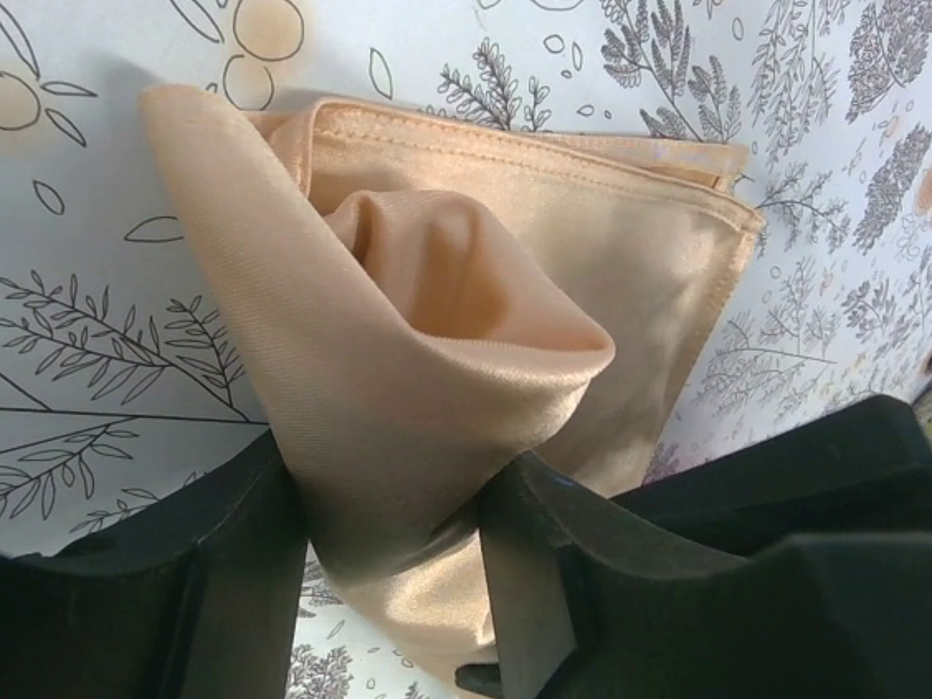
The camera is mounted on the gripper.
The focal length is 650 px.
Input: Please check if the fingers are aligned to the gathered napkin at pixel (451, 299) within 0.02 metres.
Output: No.
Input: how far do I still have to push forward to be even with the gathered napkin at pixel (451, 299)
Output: 0.01 metres.
